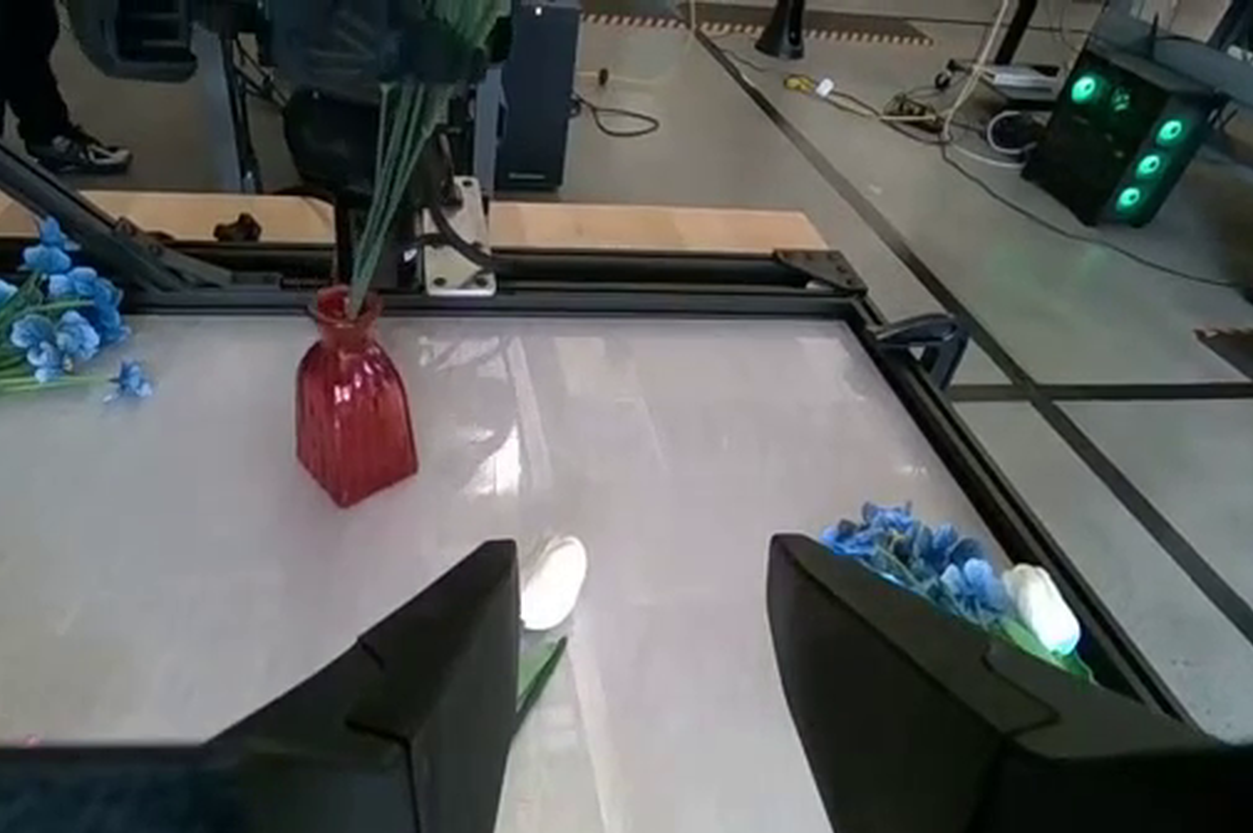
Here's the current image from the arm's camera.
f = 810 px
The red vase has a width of 5.7 cm.
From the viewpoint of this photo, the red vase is 42.7 cm away.
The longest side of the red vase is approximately 11.5 cm.
